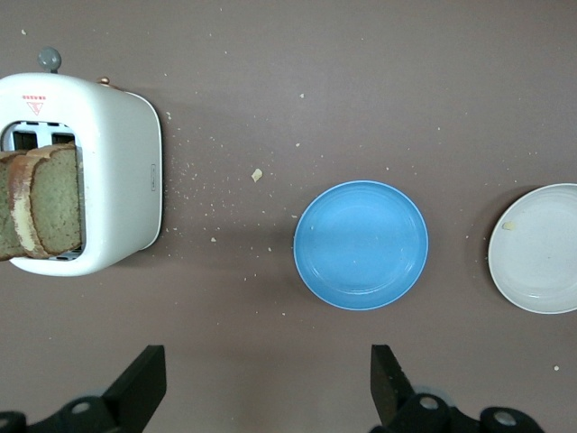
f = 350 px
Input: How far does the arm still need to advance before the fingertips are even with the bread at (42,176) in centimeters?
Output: 17 centimetres along the approach axis.
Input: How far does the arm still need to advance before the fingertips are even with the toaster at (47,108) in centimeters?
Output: 21 centimetres along the approach axis.
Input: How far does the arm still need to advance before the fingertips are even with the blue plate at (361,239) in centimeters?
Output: 37 centimetres along the approach axis.
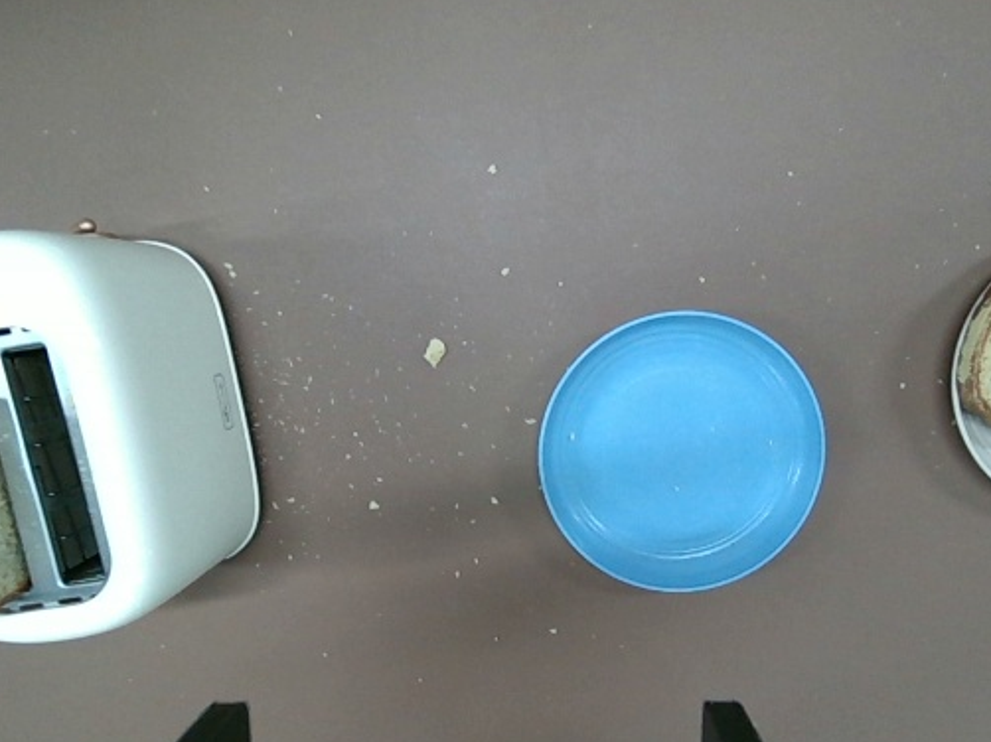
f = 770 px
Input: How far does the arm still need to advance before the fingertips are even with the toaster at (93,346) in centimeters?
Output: 23 centimetres along the approach axis.
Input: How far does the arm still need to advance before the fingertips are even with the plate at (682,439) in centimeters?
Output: 39 centimetres along the approach axis.
